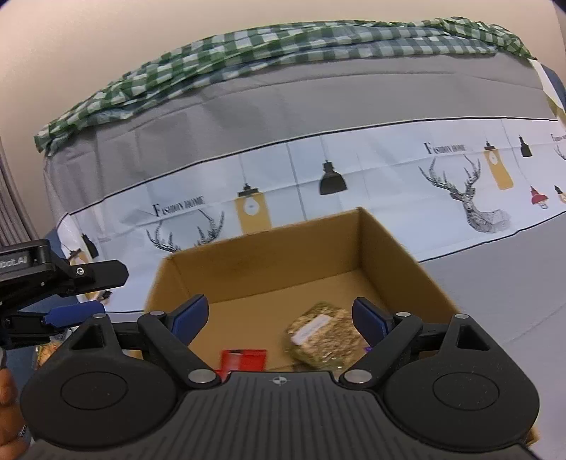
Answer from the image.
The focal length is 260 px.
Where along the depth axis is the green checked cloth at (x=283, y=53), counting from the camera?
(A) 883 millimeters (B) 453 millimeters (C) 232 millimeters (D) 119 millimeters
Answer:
(B) 453 millimeters
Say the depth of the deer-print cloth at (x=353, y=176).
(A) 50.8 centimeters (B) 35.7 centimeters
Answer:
(A) 50.8 centimeters
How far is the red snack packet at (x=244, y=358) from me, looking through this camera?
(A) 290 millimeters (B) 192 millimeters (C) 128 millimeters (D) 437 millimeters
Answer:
(A) 290 millimeters
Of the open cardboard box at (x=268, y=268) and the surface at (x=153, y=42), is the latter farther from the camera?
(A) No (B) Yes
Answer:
(B) Yes
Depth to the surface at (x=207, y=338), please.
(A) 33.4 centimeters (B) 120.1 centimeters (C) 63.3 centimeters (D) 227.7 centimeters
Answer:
(A) 33.4 centimeters
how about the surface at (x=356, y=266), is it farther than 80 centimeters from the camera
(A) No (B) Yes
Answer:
(A) No
